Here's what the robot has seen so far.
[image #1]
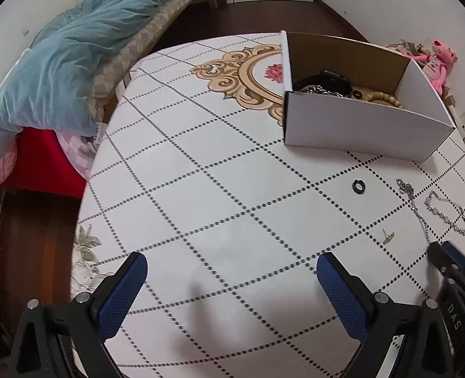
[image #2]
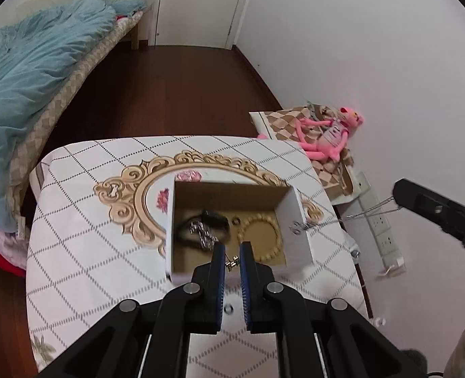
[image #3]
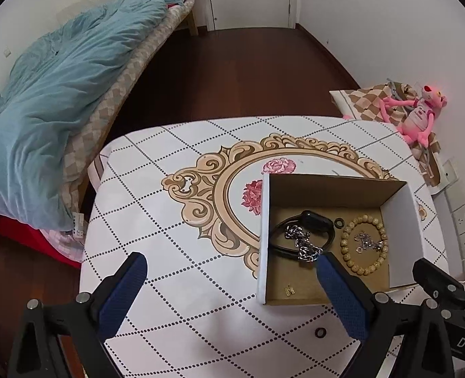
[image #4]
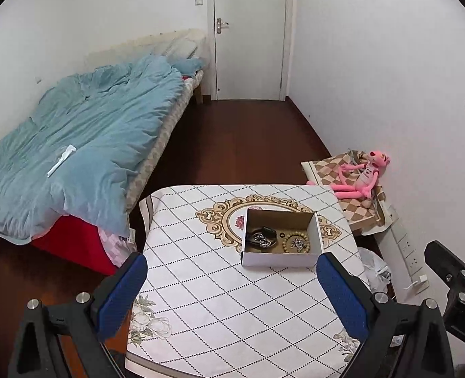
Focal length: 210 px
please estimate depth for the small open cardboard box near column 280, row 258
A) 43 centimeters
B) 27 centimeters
A)
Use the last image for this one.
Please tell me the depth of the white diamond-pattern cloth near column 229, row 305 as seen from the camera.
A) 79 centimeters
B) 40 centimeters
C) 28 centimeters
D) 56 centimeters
B)
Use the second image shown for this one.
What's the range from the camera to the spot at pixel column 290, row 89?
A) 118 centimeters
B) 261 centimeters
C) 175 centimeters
A)
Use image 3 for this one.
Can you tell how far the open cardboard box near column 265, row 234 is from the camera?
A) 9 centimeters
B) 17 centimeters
B)
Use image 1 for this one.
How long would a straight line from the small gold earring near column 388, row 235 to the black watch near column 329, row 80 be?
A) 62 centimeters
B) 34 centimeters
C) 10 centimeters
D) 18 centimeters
D)
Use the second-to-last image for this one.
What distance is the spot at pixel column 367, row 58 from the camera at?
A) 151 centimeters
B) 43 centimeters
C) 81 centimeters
C)
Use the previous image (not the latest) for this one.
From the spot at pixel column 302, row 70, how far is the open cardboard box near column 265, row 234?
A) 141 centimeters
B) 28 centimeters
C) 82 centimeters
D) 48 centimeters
A)
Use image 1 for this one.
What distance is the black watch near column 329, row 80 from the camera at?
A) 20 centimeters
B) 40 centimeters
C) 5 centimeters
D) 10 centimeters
A)
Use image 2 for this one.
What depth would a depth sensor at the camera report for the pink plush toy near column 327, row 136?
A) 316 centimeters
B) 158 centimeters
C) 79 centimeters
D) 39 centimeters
C)
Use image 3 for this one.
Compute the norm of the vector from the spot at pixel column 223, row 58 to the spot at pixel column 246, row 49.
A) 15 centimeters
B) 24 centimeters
B)
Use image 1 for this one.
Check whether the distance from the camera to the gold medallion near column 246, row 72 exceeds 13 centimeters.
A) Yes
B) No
A)
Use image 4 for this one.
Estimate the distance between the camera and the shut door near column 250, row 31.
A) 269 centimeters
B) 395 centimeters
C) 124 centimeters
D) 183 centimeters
D)
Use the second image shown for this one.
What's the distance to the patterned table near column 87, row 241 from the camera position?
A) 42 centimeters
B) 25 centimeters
B)
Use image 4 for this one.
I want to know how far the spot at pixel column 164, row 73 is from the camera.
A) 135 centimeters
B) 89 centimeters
A)
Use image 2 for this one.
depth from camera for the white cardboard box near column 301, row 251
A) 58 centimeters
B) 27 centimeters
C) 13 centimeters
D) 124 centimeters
B)
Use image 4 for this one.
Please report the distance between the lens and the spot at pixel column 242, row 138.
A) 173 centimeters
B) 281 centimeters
A)
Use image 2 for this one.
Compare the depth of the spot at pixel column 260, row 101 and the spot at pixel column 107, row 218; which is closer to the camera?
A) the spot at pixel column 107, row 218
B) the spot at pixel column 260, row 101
A)
